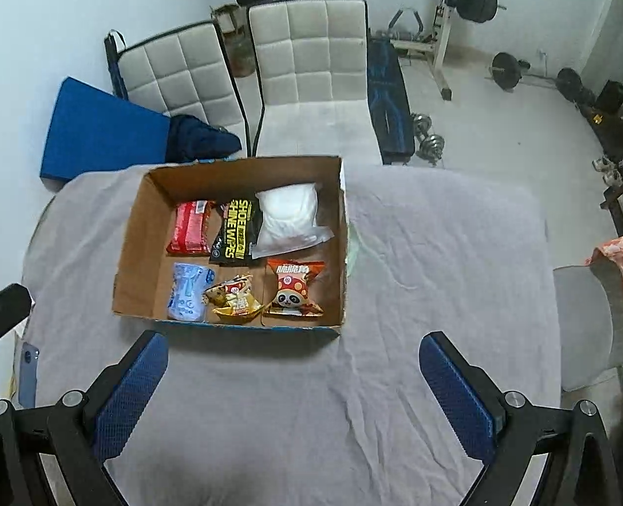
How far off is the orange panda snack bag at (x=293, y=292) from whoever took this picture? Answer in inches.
The depth is 16.0 inches.
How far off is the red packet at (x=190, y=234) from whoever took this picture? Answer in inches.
The depth is 18.6 inches.
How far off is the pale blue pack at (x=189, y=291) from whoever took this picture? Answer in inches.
The depth is 16.8 inches.
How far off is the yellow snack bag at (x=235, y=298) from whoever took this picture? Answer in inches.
The depth is 16.6 inches.
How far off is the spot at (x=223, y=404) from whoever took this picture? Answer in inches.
The depth is 15.7 inches.
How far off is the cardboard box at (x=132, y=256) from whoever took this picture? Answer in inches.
The depth is 16.3 inches.
